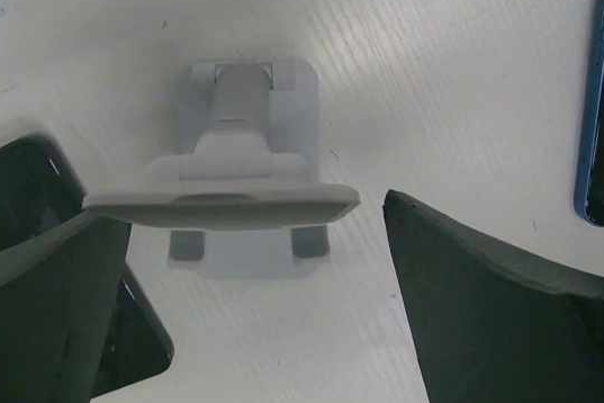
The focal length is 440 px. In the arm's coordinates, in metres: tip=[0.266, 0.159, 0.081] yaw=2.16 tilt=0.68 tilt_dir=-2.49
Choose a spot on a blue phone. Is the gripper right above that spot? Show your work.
Blue phone: pixel (598, 166)
Going straight down, the gripper lands at: (266, 159)
Error right in the picture ≈ 0.158 m
Error up in the picture ≈ -0.002 m
Picture right, in the arm's axes = (cos(yaw), sin(yaw)) = (cos(2.16), sin(2.16)) = (-0.556, 0.831)
Picture up, in the arm's axes = (-sin(yaw), cos(yaw)) = (-0.831, -0.556)
Move = error right · picture right + error up · picture up = 0.158 · (-0.556, 0.831) + (-0.002) · (-0.831, -0.556) = (-0.086, 0.132) m
Goal = tip + move = (0.266, 0.159) + (-0.086, 0.132) = (0.180, 0.291) m
Length of the move = √((-0.086)² + 0.132²) = 0.158 m
Lined up (within 0.02 m)? 0.158 ≥ 0.02, so no
